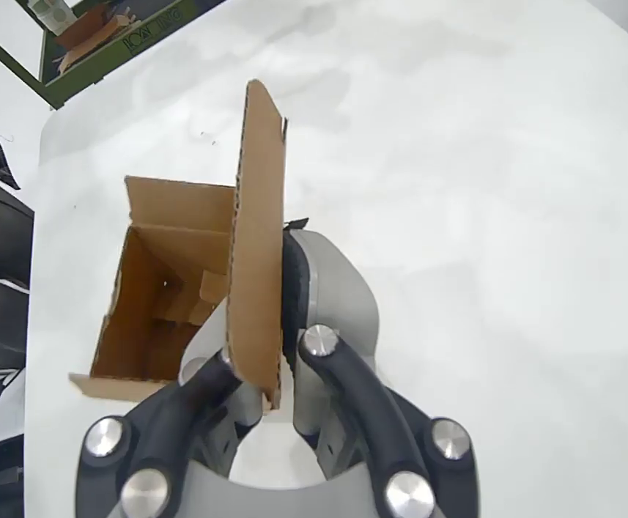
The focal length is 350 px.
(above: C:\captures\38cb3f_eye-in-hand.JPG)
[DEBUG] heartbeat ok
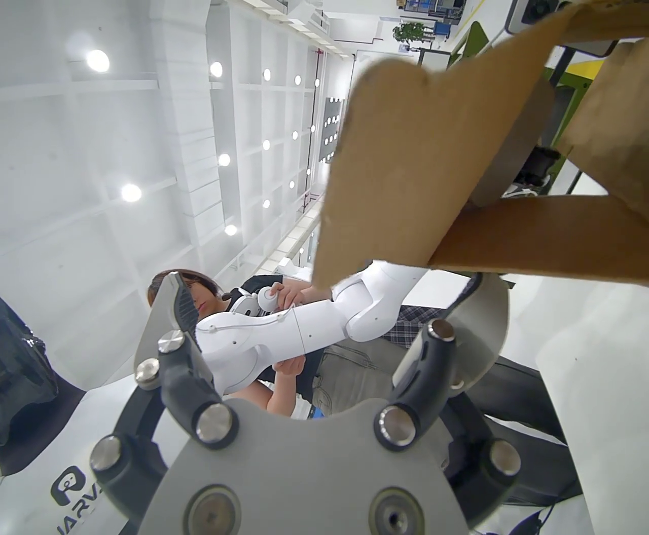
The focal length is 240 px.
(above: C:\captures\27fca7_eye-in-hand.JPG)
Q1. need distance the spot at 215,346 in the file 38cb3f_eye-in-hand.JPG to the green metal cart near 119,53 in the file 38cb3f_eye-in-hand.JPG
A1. 97 centimetres.

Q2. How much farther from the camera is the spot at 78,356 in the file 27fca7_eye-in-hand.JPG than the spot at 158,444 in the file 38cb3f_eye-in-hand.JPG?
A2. 340 centimetres.

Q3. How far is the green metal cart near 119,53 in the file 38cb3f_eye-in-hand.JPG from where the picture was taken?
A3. 78 centimetres.

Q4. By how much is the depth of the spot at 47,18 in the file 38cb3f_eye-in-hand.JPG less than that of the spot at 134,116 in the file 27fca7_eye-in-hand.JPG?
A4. 266 centimetres.

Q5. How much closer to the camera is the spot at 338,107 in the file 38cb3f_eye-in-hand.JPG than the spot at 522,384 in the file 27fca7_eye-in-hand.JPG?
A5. 29 centimetres.

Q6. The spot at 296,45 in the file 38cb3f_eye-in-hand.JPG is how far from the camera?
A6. 35 centimetres.

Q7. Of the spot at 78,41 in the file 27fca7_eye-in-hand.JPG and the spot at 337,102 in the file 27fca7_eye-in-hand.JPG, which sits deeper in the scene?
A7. The spot at 337,102 in the file 27fca7_eye-in-hand.JPG.

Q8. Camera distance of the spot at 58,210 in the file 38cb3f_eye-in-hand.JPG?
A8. 39 centimetres.

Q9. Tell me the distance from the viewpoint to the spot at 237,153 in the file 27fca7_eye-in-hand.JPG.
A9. 459 centimetres.

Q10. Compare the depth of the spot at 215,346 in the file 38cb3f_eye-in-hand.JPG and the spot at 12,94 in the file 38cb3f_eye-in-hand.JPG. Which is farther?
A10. The spot at 12,94 in the file 38cb3f_eye-in-hand.JPG.

